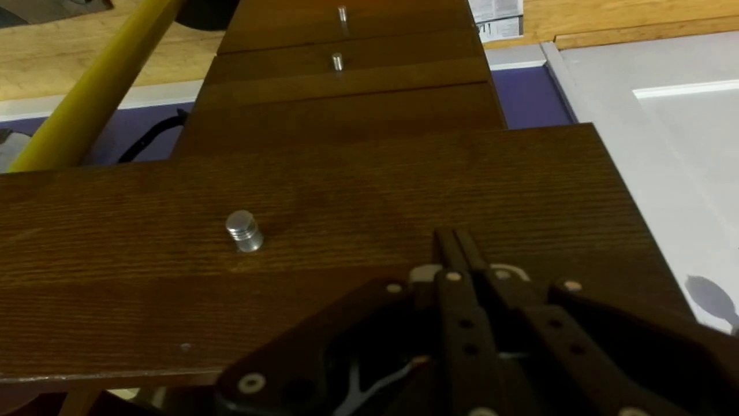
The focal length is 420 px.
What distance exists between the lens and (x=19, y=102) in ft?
4.153

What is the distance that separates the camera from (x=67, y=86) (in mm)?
1235

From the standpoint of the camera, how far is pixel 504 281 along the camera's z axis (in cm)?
12.3

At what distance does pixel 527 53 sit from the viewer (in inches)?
45.15

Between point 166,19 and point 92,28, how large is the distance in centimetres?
46.0

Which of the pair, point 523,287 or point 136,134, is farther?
point 136,134

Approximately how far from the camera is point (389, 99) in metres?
0.462

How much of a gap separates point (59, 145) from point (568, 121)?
984 mm

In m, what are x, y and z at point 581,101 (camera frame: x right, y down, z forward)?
(0.502, -0.259, 1.019)

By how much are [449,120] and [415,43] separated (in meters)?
0.152

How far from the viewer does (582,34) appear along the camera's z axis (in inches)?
44.58

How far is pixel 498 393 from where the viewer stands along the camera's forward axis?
0.073 m

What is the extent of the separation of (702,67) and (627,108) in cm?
25.8

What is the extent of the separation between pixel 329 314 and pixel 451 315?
31 mm

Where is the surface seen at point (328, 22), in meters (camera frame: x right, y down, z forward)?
(-0.060, -0.257, 0.582)

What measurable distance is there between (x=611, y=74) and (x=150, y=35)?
1056 mm

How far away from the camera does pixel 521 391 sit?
0.277ft

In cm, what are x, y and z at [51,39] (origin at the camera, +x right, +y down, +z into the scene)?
(-84.9, -45.2, 112.2)

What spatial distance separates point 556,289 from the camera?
119 millimetres

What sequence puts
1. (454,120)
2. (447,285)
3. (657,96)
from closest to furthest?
(447,285), (454,120), (657,96)

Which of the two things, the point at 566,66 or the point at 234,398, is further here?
the point at 566,66

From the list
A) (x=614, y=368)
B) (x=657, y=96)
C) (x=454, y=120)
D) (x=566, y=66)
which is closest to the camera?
(x=614, y=368)

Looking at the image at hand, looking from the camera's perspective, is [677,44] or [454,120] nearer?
[454,120]
